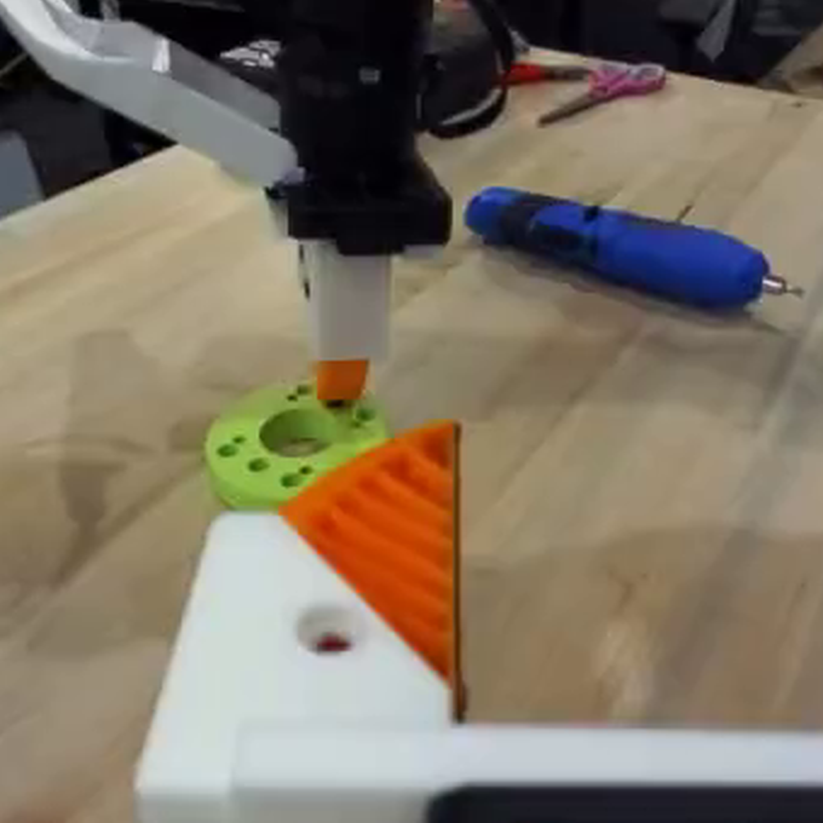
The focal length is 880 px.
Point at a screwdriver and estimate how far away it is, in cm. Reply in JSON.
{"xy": [681, 262], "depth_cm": 53.9}
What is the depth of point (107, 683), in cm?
33.4
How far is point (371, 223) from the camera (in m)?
0.338
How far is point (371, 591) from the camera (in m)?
0.147
